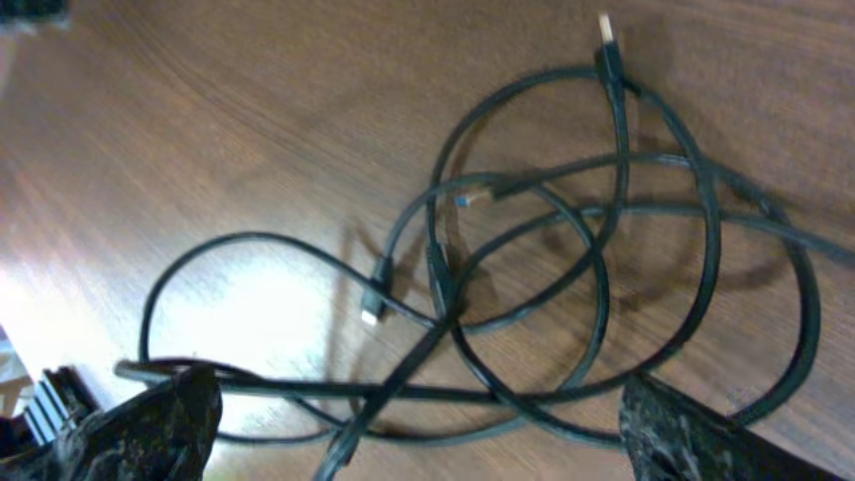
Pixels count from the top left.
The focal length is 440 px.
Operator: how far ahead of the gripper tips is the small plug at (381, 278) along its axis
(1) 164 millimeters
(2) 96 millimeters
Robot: 1
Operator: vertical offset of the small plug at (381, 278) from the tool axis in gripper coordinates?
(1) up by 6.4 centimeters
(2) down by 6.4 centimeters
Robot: 2
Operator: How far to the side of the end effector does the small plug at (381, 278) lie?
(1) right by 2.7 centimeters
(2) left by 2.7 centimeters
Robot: 2
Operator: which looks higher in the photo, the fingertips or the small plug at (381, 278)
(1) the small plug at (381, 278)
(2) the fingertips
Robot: 1
